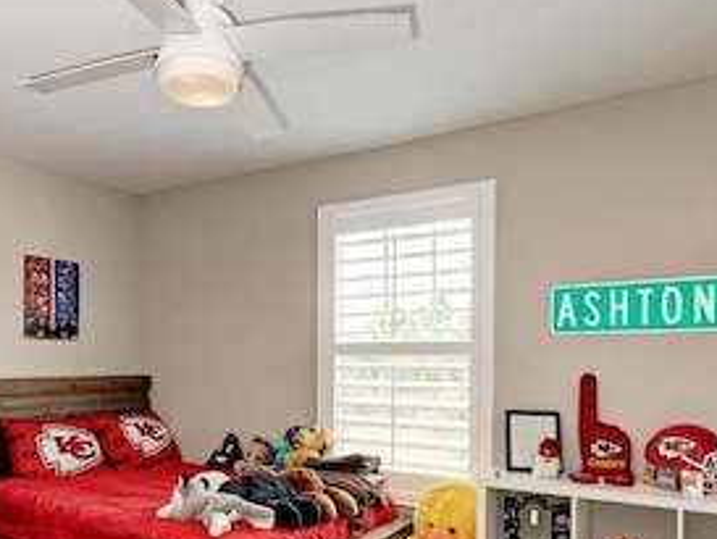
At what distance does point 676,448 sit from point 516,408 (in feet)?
2.24

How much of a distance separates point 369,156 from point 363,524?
6.49 feet

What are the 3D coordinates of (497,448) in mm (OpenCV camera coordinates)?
(657, 888, 3388)

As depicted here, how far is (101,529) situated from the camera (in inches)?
102

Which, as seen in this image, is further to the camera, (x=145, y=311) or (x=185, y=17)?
(x=145, y=311)

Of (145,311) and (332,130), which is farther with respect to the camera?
(145,311)

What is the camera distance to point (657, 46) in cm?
283

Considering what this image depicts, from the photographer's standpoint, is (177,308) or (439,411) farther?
(177,308)

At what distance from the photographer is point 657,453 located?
118 inches

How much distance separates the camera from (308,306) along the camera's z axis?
4010 millimetres

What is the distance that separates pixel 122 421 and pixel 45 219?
4.32 ft

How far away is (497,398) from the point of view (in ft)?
11.2

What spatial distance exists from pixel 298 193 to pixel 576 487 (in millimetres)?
2224

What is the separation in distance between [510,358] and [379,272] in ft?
2.80

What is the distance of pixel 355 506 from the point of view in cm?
302

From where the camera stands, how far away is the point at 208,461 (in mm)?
4153

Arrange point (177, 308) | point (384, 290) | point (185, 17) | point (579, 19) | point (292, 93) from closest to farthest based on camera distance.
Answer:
point (185, 17), point (579, 19), point (292, 93), point (384, 290), point (177, 308)

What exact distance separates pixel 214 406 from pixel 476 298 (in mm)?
1828

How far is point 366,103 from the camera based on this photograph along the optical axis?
325cm

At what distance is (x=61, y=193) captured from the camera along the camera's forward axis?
4.12 meters

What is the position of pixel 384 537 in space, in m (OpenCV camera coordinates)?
(0.11, 1.24, 3.08)

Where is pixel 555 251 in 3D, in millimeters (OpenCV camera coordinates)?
(886, -58, 3391)

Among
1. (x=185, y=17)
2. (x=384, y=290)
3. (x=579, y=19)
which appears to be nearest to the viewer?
(x=185, y=17)
